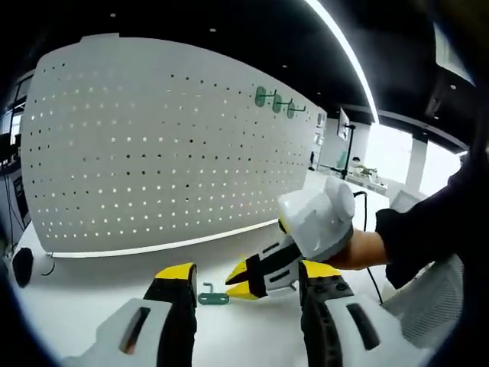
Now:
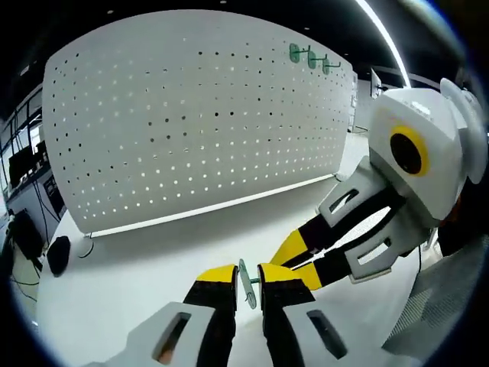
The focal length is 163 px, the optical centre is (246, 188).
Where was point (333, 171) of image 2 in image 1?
hidden
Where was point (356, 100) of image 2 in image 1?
[323, 138]
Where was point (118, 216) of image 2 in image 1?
[80, 241]
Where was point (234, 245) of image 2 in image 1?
hidden
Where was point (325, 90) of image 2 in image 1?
[286, 135]
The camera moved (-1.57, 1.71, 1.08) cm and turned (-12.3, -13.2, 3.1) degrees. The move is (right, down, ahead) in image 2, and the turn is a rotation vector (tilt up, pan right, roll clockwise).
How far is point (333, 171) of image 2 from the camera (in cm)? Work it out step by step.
Match in image 1: hidden, so can't triangulate
Depth by eye ≈ 45.7 cm
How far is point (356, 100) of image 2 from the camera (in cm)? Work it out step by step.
Match in image 1: (323, 138)
Lens distortion: too large to triangulate
Depth by eye ≈ 333.8 cm
